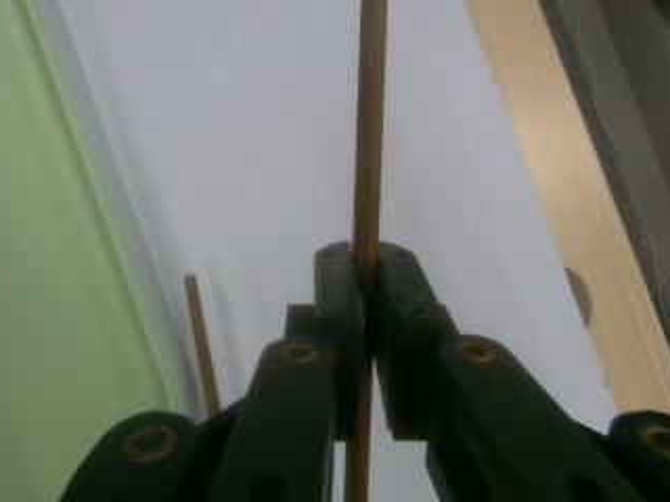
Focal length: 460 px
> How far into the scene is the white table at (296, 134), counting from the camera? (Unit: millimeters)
~218mm.
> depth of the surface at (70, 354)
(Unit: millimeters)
~162mm.
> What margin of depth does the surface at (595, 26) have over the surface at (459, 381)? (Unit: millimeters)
~987mm.
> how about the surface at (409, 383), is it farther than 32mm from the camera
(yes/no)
Yes.
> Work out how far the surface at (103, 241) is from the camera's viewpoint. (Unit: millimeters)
~172mm.
